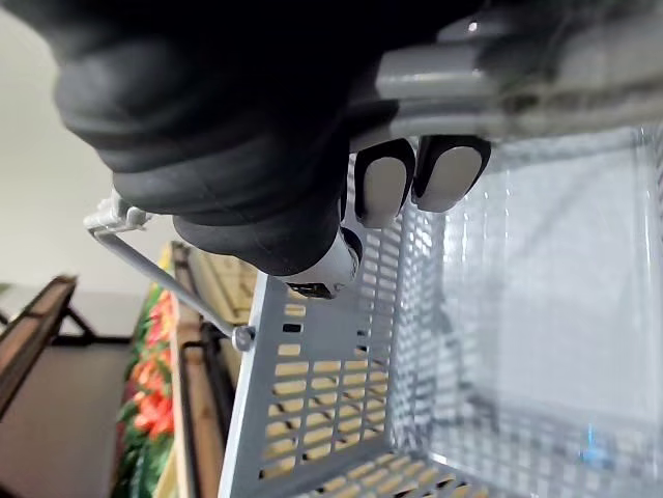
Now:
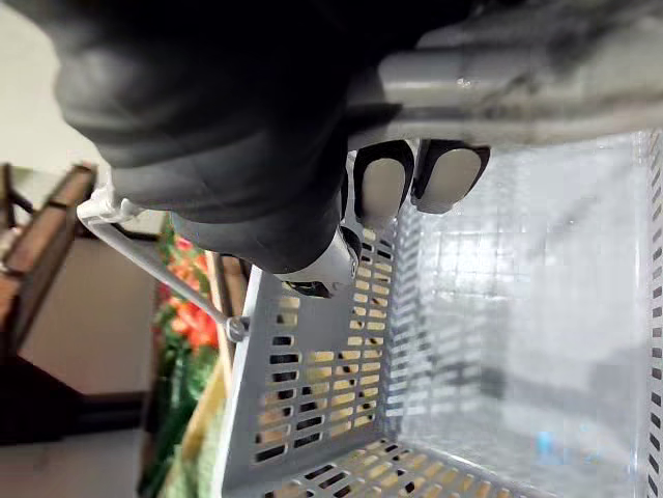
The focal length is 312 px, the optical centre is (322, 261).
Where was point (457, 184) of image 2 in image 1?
on the gripper
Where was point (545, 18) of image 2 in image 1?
on the gripper
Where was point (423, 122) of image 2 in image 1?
on the gripper
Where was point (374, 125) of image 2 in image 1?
on the gripper
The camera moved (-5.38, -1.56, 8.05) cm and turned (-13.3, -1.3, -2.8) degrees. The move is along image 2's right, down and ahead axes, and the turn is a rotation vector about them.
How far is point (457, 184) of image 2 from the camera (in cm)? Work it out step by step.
Same point in image 1: it moves with the camera, so can't triangulate
Estimated depth ≈ 9.7 cm
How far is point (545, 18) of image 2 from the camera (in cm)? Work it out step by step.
Same point in image 1: it moves with the camera, so can't triangulate
Estimated depth ≈ 4.5 cm
